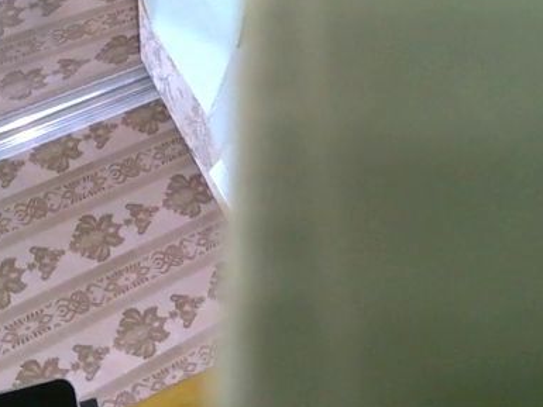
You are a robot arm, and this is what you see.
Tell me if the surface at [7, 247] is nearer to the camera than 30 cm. no
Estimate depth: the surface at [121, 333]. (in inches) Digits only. 28.7
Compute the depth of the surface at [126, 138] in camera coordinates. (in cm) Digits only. 80.2
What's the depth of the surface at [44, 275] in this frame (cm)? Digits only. 73.0
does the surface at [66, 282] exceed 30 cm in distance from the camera yes
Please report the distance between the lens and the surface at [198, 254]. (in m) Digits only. 0.776
